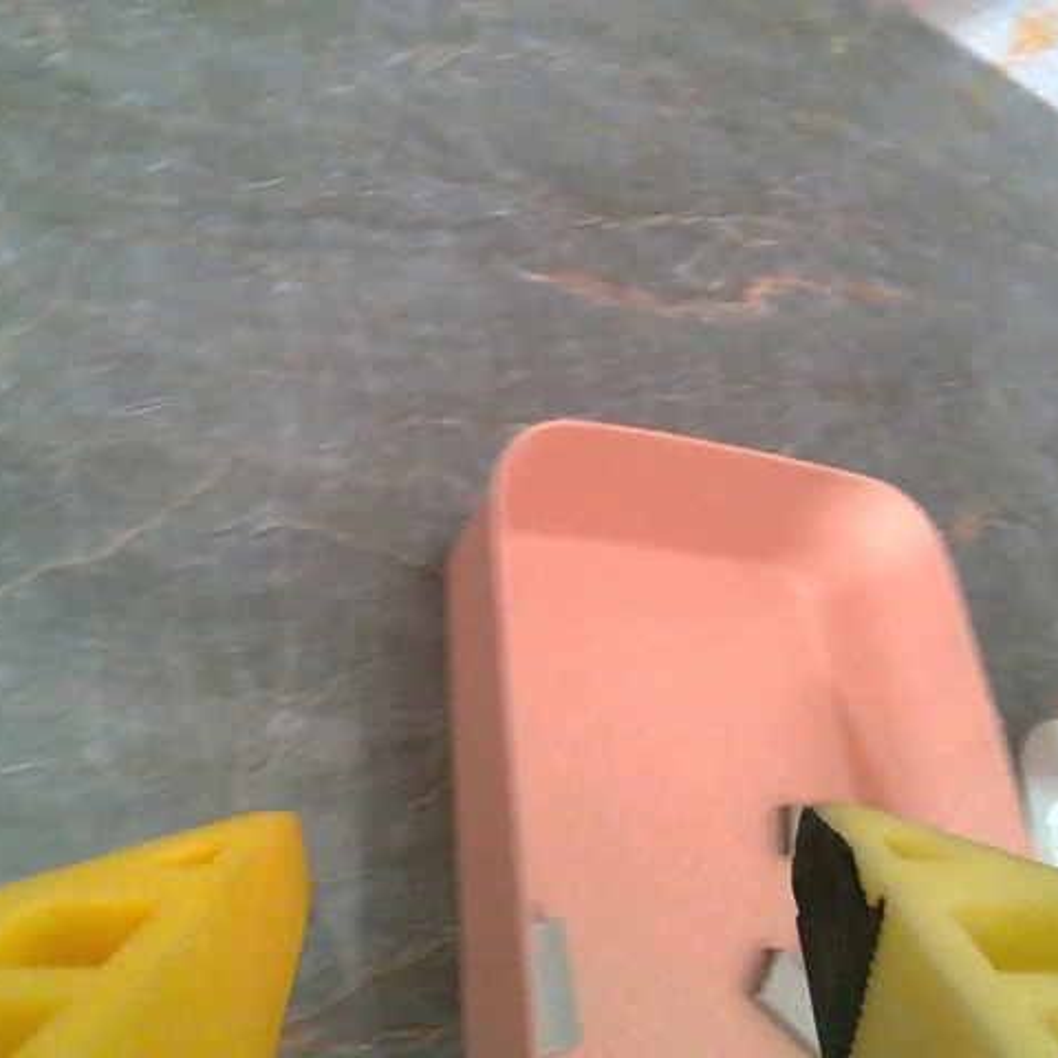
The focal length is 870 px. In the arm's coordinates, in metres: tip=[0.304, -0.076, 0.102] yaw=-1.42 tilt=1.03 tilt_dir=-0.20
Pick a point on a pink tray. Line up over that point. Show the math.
Pink tray: pixel (708, 638)
Going straight down, the gripper lands at: (318, 908)
Offset right in the image ≈ 0.098 m
Offset up in the image ≈ 0.070 m
Image right, in the arm's axes = (cos(yaw), sin(yaw)) = (cos(-1.42), sin(-1.42)) = (0.150, -0.989)
Image up, in the arm's axes = (-sin(yaw), cos(yaw)) = (0.989, 0.150)
Move = offset right × image right + offset up × image up = 0.098 × (0.150, -0.989) + 0.070 × (0.989, 0.150) = (0.084, -0.086) m
Target = tip + move = (0.304, -0.076) + (0.084, -0.086) = (0.388, -0.162) m
Length of the move = √(0.084² + (-0.086)²) = 0.120 m
Lined up to begin with (within 0.02 m)? 0.120 ≥ 0.02, so no
